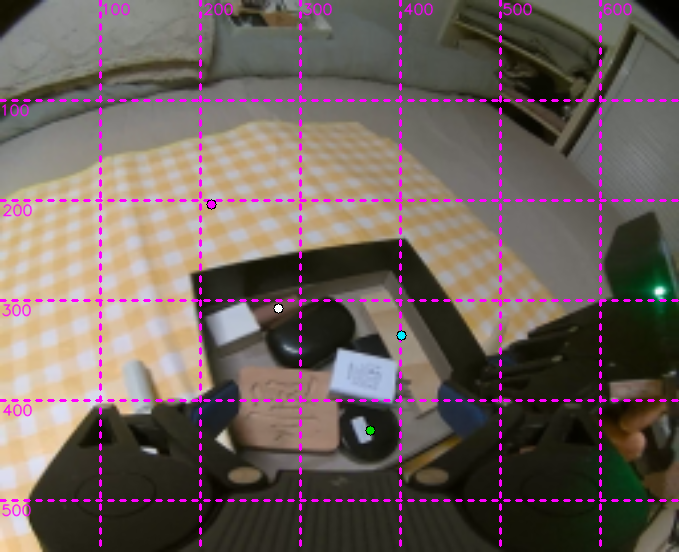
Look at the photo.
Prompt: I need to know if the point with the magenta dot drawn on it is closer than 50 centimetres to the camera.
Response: yes

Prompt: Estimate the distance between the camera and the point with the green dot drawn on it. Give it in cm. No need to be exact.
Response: It's about 22 centimetres away.

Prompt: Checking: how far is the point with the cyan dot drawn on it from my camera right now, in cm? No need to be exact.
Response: 28 centimetres, roughly.

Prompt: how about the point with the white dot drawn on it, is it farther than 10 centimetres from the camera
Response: yes

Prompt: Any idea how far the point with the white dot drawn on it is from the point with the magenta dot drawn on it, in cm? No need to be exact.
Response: Looks like 18 centimetres.

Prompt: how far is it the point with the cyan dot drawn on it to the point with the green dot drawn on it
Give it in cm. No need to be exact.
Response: The distance is about 9 centimetres.

